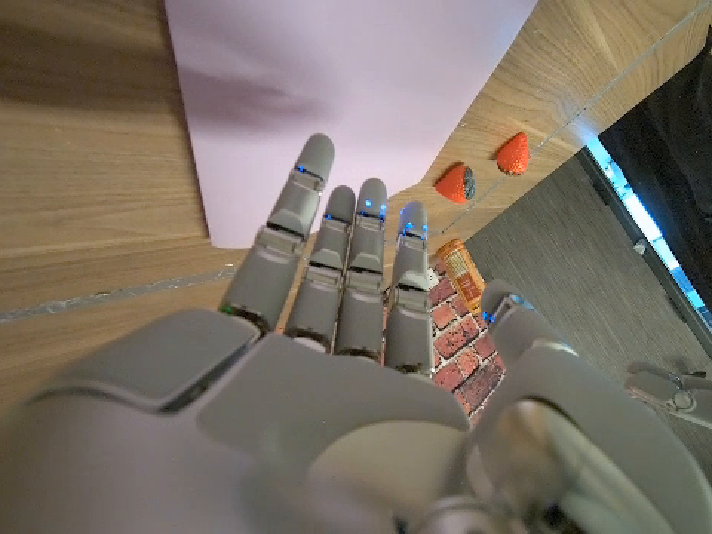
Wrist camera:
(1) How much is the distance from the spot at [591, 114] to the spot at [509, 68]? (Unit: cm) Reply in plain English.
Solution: Just about 31.5 centimeters.
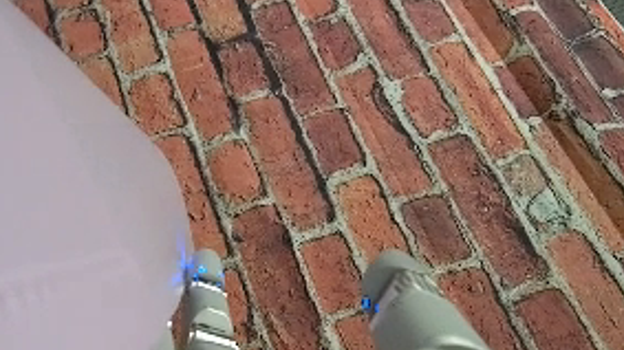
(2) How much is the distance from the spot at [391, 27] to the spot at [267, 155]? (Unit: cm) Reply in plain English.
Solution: Just about 27.3 centimeters.
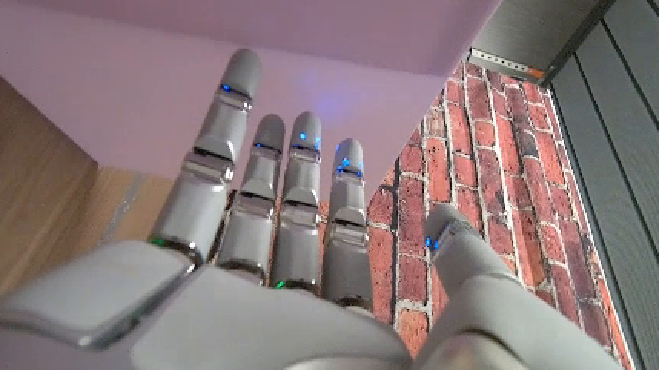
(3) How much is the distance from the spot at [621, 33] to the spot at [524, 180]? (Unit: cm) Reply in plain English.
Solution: Just about 158.2 centimeters.
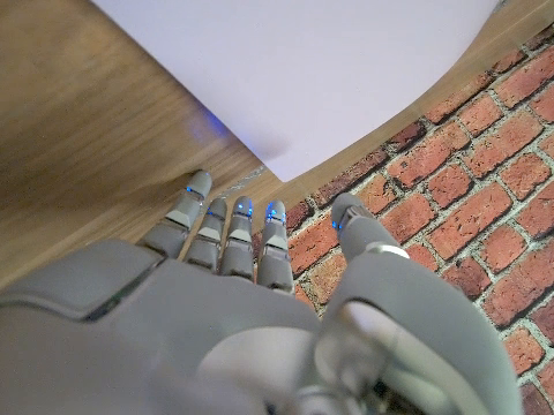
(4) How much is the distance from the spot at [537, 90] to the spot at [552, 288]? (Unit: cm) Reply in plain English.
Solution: Just about 38.9 centimeters.
